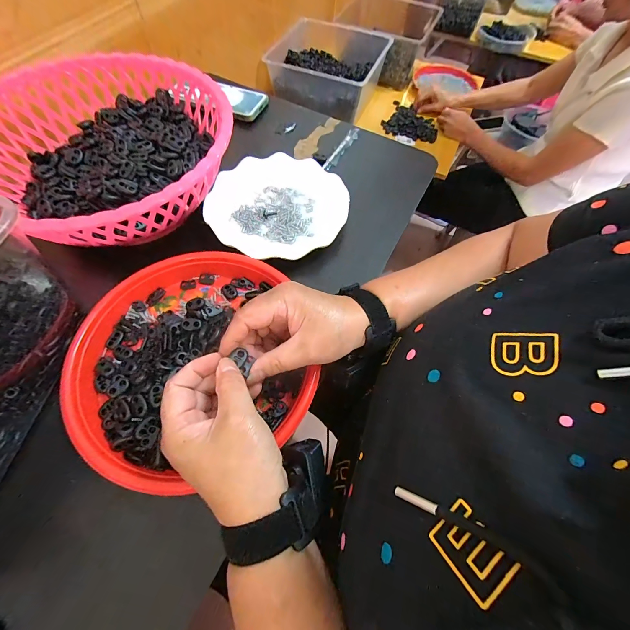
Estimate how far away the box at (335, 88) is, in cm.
91.8
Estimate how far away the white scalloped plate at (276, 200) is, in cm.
41.1
